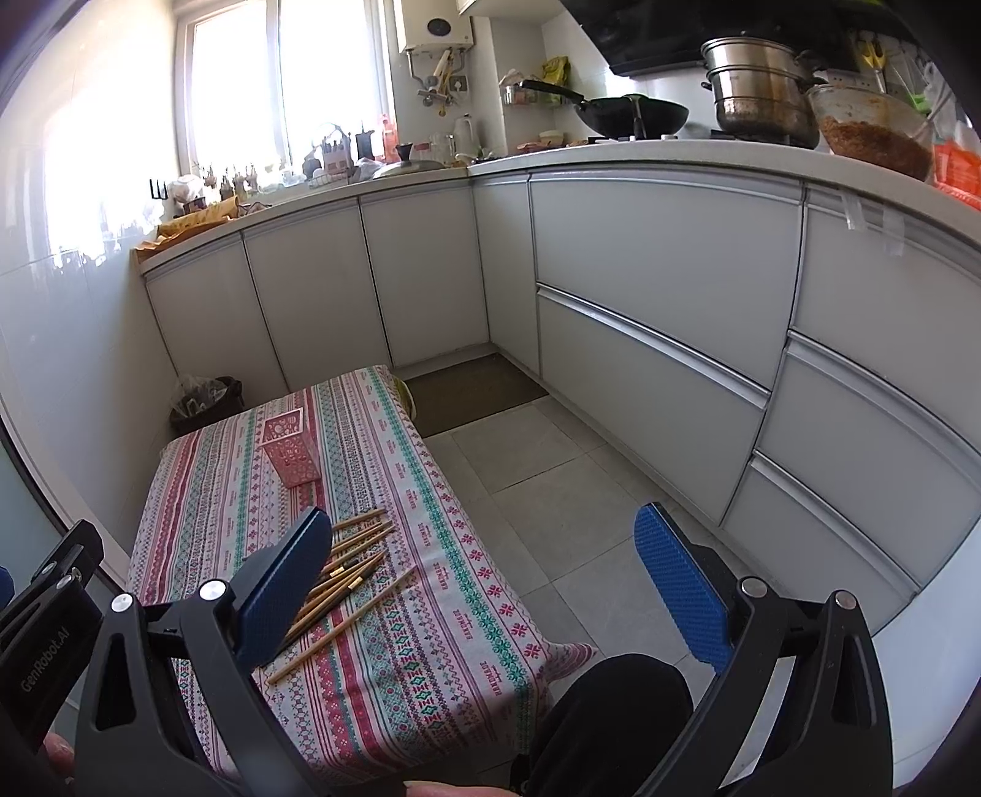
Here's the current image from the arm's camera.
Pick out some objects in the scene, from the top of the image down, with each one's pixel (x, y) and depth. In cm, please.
1. black wok: [640, 116]; 59.4 cm
2. yellow cloth: [229, 208]; 98.5 cm
3. brown floor mat: [457, 395]; 134.4 cm
4. black trash bin: [232, 403]; 97.2 cm
5. pink pen holder: [286, 440]; 52.0 cm
6. wooden chopstick: [330, 602]; 37.9 cm
7. patterned tablecloth: [456, 659]; 31.7 cm

